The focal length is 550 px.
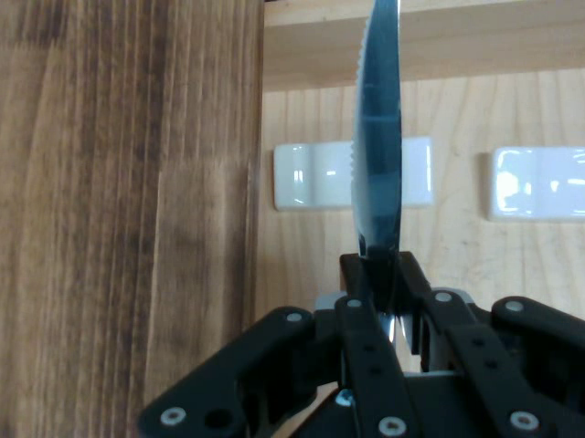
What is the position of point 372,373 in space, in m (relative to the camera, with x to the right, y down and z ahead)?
(0.016, 0.031, 0.109)

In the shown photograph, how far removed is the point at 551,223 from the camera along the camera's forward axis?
0.34 meters

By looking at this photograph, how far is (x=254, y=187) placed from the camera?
0.28m

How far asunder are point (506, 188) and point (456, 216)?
1.36 inches

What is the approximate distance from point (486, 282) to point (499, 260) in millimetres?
16

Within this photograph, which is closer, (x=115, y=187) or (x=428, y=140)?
(x=115, y=187)

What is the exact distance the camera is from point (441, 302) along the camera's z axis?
148 millimetres

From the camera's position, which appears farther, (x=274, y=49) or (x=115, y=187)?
(x=274, y=49)

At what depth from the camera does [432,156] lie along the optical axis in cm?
35.0

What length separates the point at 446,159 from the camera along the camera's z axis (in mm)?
358

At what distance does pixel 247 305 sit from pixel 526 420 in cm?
18.0

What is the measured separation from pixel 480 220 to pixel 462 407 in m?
0.26

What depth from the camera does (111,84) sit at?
0.30 meters

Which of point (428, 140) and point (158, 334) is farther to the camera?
point (428, 140)

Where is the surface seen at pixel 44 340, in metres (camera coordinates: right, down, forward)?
(-0.125, 0.062, 0.281)

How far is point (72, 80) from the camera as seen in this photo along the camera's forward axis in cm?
30.4

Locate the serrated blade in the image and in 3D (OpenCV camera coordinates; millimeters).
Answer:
(379,155), at (27, -20, 172)

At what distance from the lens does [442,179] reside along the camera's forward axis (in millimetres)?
356
